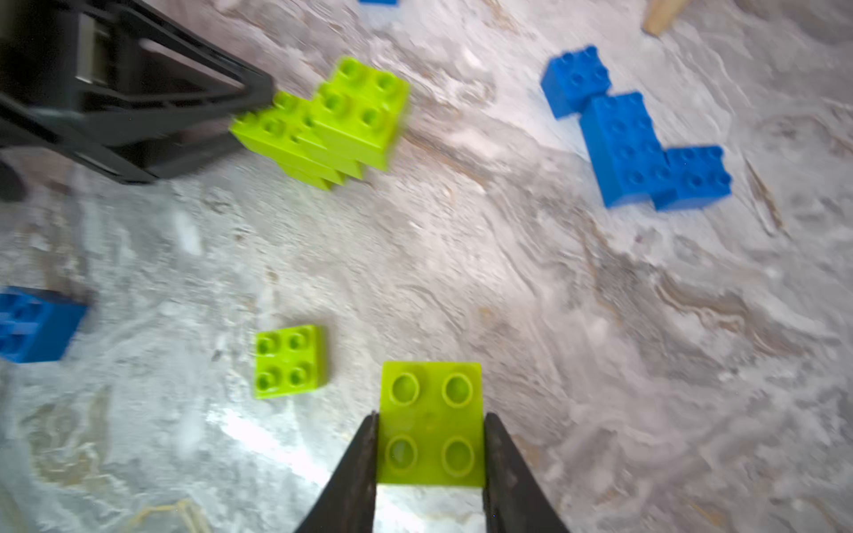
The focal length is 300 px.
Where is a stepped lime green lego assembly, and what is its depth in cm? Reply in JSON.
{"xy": [336, 132], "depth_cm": 12.5}
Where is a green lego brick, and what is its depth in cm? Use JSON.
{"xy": [431, 450], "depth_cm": 8.6}
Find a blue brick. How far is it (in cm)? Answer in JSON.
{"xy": [575, 78], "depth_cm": 19.1}
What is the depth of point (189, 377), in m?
0.17
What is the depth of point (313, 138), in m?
0.14
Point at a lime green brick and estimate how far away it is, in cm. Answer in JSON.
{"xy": [360, 104], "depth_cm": 12.6}
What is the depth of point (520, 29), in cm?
22.6
